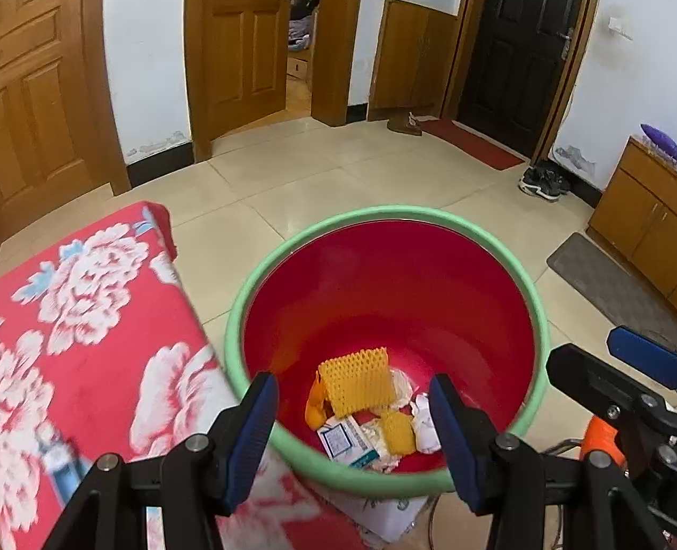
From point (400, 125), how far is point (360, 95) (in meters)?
0.333

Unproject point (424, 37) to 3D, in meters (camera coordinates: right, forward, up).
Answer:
(0.554, 1.745, 1.633)

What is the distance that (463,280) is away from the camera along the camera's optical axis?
1.006 feet

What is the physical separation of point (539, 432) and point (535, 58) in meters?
2.279

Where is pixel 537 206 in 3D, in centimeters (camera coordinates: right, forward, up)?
(103.4, 146.2, 37.4)

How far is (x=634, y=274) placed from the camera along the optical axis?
1135mm

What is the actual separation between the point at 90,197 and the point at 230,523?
175.5cm

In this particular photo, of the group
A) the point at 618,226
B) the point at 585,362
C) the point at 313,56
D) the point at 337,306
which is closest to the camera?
the point at 585,362

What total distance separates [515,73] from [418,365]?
2.357 meters

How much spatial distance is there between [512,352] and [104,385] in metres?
0.310

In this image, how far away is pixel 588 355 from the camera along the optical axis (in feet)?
0.305

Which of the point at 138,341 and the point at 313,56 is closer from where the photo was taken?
the point at 138,341

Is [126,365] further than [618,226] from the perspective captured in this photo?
No

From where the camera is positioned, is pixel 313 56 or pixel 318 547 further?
pixel 313 56

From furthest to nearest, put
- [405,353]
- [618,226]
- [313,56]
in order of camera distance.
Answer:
[313,56] > [618,226] > [405,353]

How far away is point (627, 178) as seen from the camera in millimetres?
1014

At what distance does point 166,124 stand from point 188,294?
91.8 cm

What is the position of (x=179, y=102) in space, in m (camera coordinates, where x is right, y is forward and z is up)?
(-0.745, 1.239, 0.807)

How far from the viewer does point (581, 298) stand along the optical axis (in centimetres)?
100.5

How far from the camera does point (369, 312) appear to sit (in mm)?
388

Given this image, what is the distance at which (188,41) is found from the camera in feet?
3.474

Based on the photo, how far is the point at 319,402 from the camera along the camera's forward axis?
0.386 m

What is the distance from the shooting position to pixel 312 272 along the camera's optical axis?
0.315 metres
